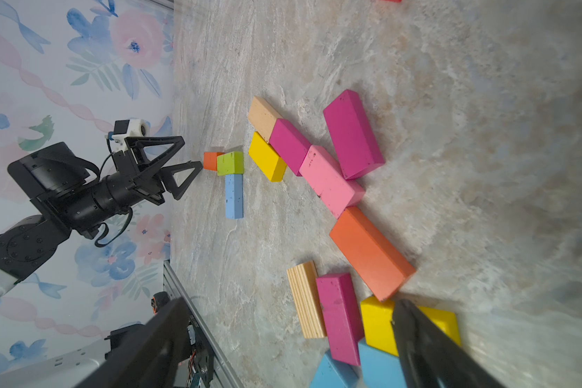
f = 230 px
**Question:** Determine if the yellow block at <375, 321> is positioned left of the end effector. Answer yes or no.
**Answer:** no

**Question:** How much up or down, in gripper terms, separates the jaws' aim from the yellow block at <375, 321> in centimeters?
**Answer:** down by 7.0

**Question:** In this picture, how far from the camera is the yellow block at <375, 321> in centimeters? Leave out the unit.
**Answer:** 16.5

